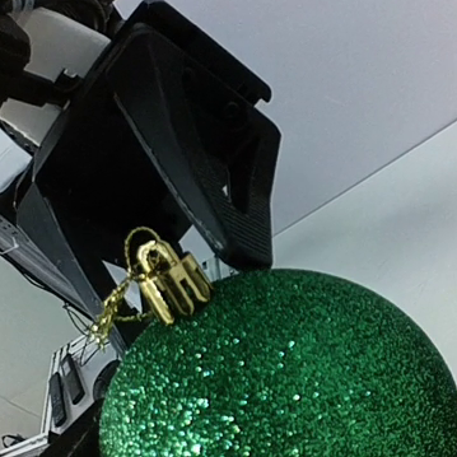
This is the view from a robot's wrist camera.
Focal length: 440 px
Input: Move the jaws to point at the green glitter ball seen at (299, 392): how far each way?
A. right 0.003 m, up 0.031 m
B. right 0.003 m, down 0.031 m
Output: A
